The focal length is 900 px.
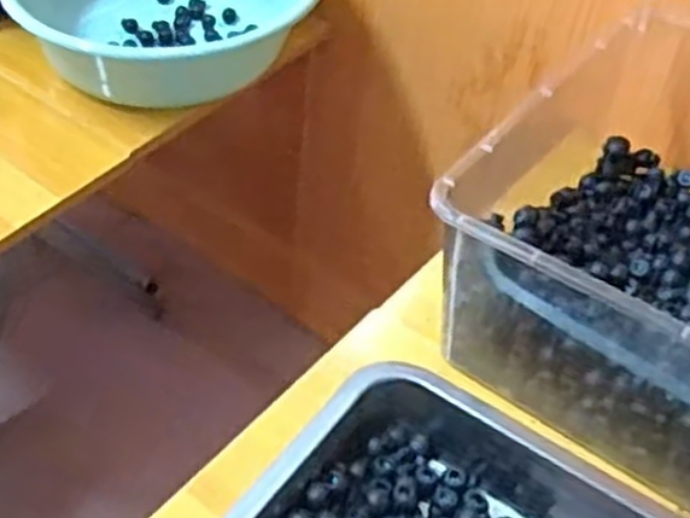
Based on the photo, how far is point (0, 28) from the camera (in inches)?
34.56

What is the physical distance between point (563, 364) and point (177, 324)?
77.2 cm

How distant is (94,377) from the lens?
1194 mm

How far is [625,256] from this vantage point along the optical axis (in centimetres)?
71.2

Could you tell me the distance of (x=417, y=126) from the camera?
3.120 feet

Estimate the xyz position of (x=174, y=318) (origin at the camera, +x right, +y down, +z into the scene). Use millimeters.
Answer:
(-246, 83, 1259)

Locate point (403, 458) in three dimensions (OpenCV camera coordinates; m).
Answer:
(0.029, 0.119, 0.578)

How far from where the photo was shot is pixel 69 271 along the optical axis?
3.771ft

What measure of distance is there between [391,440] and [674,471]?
155mm

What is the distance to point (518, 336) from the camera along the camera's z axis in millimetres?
593

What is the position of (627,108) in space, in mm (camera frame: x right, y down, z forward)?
(222, -127, 807)

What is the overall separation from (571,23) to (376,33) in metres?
0.20

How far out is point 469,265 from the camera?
59.1cm

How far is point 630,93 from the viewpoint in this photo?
800 mm

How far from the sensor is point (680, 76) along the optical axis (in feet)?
2.53
